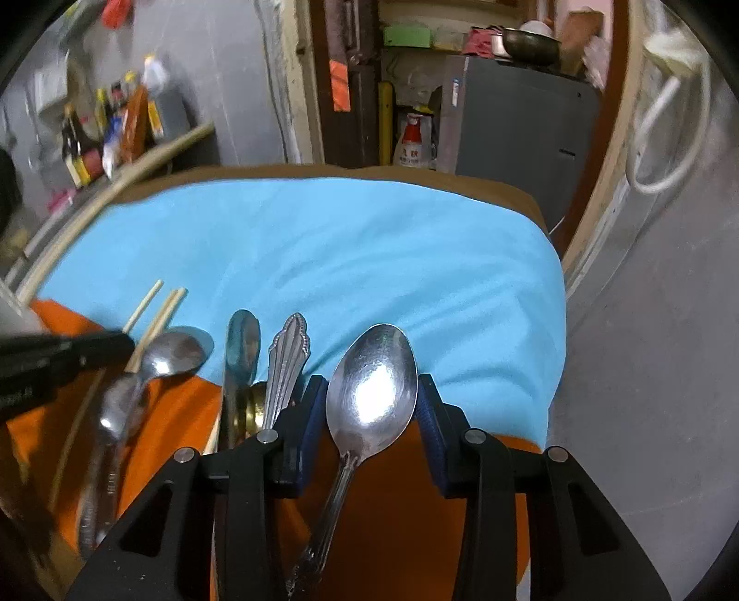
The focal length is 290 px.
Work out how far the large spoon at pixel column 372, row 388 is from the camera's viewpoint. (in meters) 0.109 meters.
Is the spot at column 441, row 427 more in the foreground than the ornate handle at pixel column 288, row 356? Yes.
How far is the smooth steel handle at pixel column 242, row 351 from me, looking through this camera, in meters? 0.121 meters.
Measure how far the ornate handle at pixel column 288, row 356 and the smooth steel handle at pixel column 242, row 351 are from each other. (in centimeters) 2.3 centimeters.
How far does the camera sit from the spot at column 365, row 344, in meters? 0.118 meters.
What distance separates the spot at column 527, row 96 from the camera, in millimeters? 566 millimeters.
